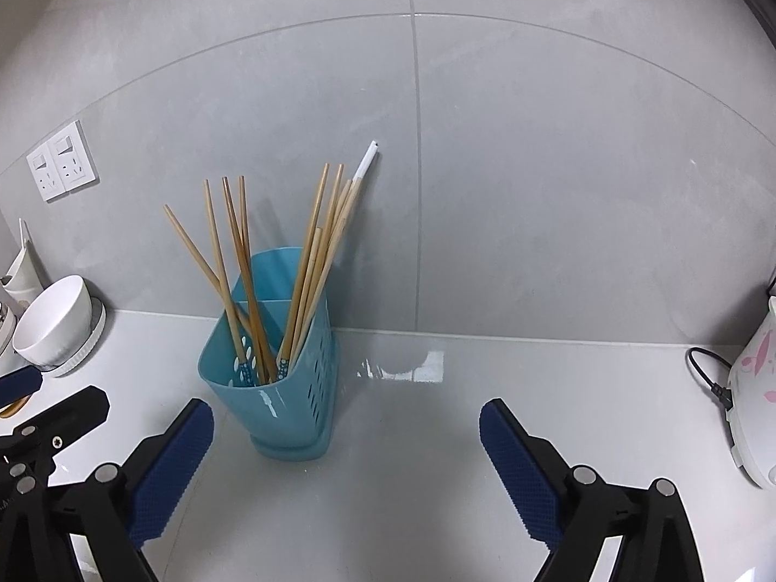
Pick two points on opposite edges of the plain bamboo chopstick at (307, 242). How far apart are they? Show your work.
Actual span ≈ 16.4 cm
Opposite edges: (282, 362), (325, 164)
Apparent span = √((325 - 282)² + (362 - 164)²) = 203 px
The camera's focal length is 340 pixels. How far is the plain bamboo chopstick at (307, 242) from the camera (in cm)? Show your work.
Distance from the camera = focal length · actual span / apparent span = 340 · 16.4 / 203 = 27.5 cm
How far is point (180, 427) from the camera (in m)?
0.085
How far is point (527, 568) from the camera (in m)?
0.190
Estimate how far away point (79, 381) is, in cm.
38.8
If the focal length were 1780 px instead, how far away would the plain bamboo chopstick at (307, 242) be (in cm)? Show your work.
Distance from the camera = focal length · actual span / apparent span = 1780 · 16.4 / 203 = 143.8 cm
